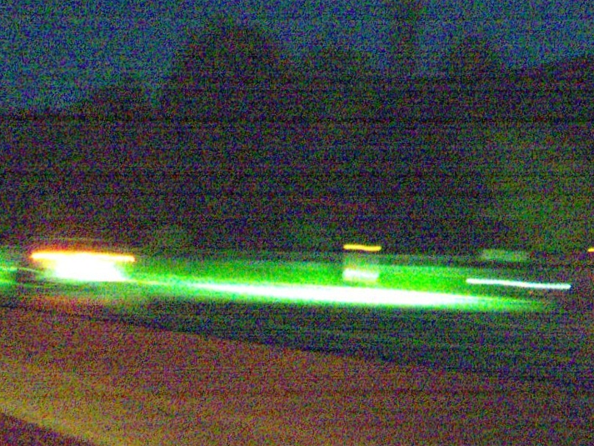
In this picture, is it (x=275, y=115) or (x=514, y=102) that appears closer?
(x=514, y=102)

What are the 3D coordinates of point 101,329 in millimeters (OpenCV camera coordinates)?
(-3006, 1618, 13605)

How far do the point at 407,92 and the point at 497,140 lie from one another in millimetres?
10637

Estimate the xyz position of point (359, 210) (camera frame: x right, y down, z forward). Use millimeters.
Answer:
(2770, -525, 36335)

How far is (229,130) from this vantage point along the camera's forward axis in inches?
1988

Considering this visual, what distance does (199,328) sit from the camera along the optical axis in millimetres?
13608

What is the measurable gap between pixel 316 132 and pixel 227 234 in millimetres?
6757

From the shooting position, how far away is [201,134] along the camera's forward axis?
5193 centimetres

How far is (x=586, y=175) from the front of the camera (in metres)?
27.5

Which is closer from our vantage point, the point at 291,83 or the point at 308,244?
the point at 308,244

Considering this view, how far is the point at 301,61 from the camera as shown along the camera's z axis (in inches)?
1878

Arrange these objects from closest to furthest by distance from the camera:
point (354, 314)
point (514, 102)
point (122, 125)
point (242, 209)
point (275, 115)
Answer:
point (354, 314)
point (514, 102)
point (242, 209)
point (275, 115)
point (122, 125)

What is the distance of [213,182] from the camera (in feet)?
160

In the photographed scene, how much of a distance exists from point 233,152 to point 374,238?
16790 millimetres

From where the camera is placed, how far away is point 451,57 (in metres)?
38.7

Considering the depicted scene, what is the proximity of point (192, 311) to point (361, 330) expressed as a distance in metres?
5.08

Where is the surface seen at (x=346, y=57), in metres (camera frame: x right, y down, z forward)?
(2.83, -9.18, 47.26)

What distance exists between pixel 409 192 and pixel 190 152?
26259 millimetres

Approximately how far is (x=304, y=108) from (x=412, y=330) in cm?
3247

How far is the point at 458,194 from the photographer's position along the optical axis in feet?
106

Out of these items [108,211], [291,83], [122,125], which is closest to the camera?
[291,83]

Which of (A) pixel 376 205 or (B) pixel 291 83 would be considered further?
(B) pixel 291 83

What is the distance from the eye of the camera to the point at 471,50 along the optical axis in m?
38.7
